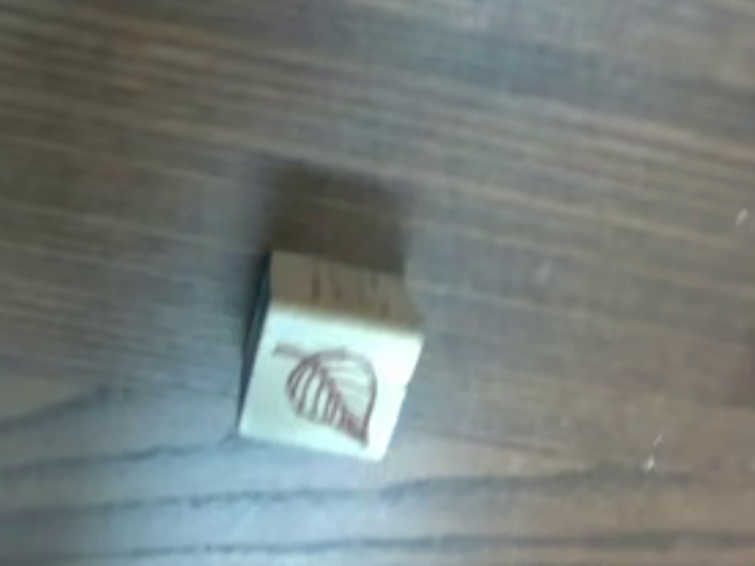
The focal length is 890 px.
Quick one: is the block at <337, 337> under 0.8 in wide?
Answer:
no
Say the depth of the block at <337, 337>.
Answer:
~16.6 cm
